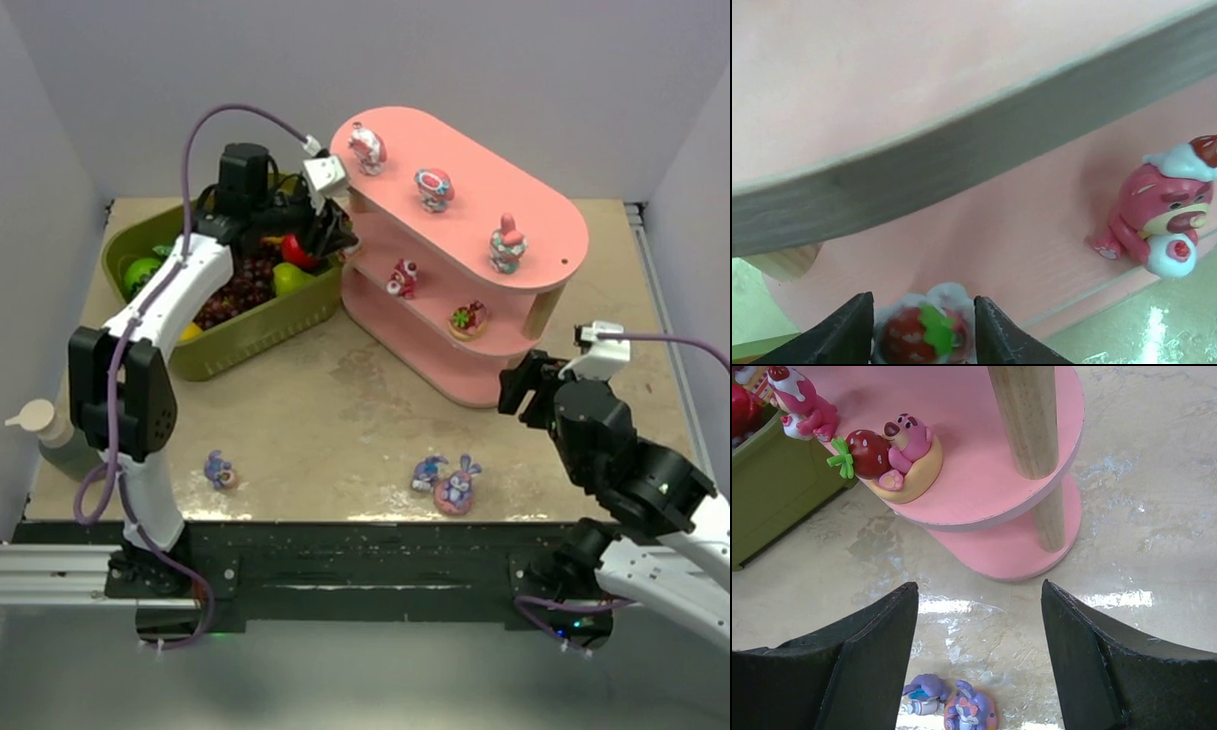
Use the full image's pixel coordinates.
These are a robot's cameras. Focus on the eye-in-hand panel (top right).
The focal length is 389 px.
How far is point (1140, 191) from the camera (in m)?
0.15
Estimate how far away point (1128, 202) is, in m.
0.16
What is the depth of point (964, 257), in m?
0.20
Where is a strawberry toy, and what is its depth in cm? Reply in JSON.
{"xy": [918, 340], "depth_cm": 13.1}
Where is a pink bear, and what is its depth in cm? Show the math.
Pixel: (1161, 211)
Edge pixels: (1122, 186), (1207, 210)
Apparent span = sqrt((1207 - 1122)^2 + (210 - 186)^2) = 88 px
True span: about 3.4 cm
Depth = focal length * true span / apparent span = 389 * 3.4 / 88 = 15.0 cm
